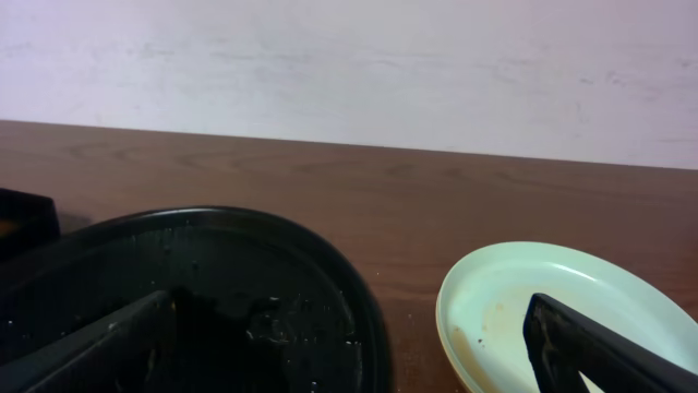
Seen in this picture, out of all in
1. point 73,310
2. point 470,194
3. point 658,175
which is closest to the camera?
point 73,310

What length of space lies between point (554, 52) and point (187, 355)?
1.949 feet

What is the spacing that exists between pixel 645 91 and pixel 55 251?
786 millimetres

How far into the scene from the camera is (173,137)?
63.5 cm

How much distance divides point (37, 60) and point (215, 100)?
1.038ft

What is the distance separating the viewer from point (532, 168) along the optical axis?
22.43 inches

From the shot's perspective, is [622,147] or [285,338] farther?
[622,147]

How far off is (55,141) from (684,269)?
35.47 inches

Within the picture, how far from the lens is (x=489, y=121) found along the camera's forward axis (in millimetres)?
576

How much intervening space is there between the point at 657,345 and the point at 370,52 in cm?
46.9

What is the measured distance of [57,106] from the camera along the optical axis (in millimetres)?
644

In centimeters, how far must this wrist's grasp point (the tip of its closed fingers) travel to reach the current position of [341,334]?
20.4

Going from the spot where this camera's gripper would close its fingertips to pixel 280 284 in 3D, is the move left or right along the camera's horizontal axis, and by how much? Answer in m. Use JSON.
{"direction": "left", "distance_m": 0.061}

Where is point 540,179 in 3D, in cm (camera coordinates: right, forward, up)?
(29.8, 54.0, 2.4)

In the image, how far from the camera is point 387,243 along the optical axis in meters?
0.39

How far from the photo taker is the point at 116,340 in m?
0.07

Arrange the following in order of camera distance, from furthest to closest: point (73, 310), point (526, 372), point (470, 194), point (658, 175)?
point (658, 175), point (470, 194), point (73, 310), point (526, 372)

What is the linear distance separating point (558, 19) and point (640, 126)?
226 millimetres

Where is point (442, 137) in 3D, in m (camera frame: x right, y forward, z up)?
(0.163, 0.597, 0.098)

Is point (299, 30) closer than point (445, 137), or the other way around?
point (299, 30)

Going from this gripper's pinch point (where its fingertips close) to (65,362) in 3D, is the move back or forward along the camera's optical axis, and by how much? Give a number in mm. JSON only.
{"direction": "back", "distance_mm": 34}

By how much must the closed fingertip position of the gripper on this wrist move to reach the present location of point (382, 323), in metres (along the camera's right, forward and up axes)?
(0.030, 0.191, -0.069)

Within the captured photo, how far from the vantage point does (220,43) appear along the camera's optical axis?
21.43 inches

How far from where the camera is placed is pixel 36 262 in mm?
329

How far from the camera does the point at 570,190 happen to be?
512 millimetres

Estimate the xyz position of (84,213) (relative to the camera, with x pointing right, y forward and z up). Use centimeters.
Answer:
(-31.4, 42.1, -2.2)
